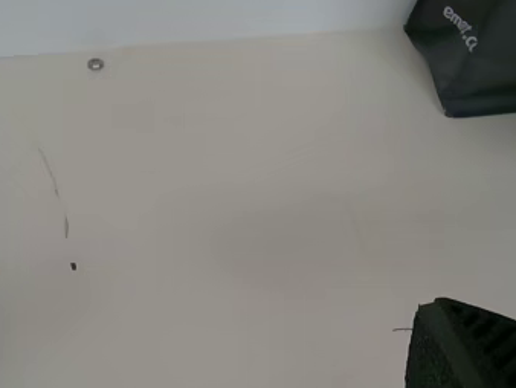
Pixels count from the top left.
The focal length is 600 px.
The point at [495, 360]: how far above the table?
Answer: 32.4 cm.
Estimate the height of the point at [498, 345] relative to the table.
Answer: 32.2 cm.
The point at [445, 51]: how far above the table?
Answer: 3.6 cm.
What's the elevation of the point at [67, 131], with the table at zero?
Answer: 0.0 cm.
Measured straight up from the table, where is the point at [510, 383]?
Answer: 32.7 cm.
